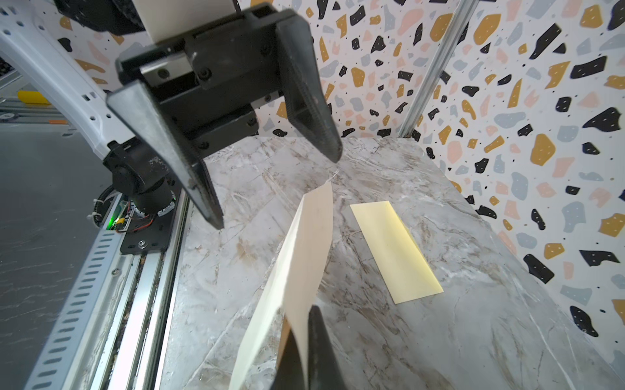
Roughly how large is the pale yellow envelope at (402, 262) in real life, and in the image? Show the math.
Physical size ≈ 21.6 cm
Edges: (374, 202), (419, 298)
Size in the image = √((419 − 374)² + (298 − 202)²) = 106 px
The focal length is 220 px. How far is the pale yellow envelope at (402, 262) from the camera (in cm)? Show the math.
Depth = focal length × physical size / size in the image = 220 × 21.6 / 106 = 44.8 cm
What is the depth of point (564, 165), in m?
0.442
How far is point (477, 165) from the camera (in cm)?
60.9
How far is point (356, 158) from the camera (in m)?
0.667
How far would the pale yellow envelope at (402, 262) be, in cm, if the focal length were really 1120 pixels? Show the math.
Depth = focal length × physical size / size in the image = 1120 × 21.6 / 106 = 228.2 cm
